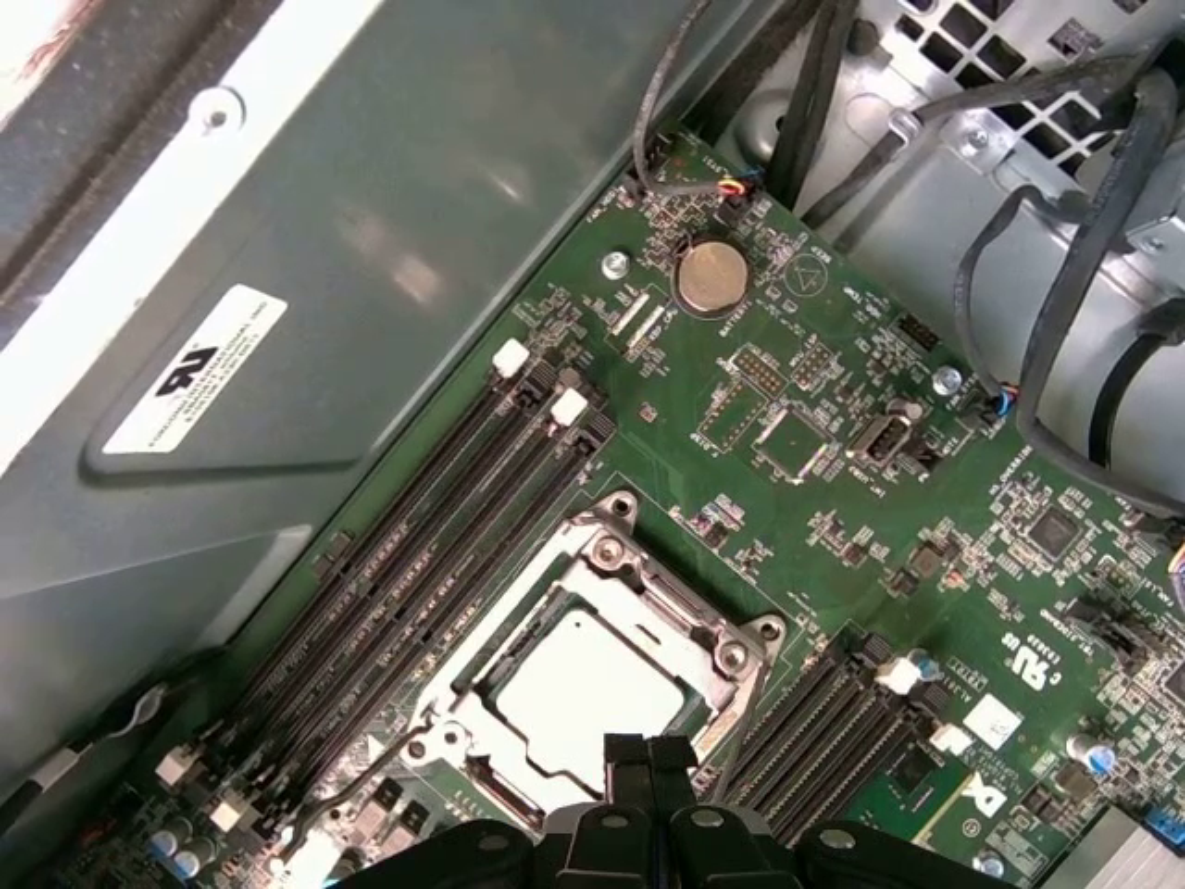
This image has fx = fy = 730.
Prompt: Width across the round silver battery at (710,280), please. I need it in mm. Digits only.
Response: 20

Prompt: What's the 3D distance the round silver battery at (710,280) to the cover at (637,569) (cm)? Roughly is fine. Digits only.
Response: 8

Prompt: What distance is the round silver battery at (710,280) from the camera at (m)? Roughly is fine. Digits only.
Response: 0.21

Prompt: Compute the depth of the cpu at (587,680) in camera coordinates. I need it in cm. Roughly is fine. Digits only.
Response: 21

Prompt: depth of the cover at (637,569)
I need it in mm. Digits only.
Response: 208

